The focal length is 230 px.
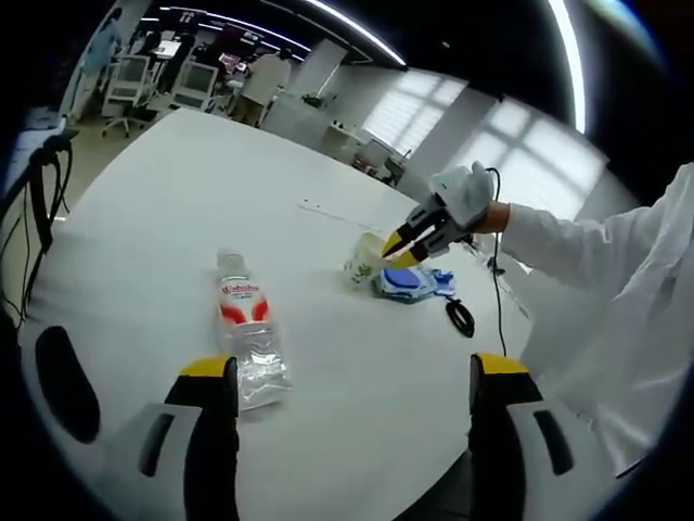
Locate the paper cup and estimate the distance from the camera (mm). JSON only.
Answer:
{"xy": [365, 256], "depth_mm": 359}

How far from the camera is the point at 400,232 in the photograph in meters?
0.35

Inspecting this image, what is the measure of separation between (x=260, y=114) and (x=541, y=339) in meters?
3.95

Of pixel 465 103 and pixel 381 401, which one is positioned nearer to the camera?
pixel 381 401

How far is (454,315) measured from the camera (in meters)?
0.53

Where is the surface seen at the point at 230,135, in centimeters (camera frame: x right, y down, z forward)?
(-41.3, -41.0, 60.1)

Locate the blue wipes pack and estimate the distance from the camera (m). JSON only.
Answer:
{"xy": [409, 281], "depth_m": 0.500}

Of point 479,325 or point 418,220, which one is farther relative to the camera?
point 479,325

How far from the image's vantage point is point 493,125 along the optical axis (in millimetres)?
2228

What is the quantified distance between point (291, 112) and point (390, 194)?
0.94m

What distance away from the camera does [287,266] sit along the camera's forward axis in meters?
0.34

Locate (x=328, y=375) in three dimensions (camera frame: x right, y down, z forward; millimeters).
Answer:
(-30, 135, 239)

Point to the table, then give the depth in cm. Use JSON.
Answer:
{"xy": [162, 206], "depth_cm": 25.2}

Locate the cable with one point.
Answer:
(461,317)

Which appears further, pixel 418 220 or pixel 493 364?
pixel 418 220

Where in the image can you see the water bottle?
(248, 329)

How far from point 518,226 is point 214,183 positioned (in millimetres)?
550

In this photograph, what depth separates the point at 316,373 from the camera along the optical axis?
23.2cm

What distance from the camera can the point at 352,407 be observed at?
0.22 m

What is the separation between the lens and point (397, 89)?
11.891 feet

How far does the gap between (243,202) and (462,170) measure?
372 millimetres

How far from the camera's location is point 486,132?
231.7 centimetres
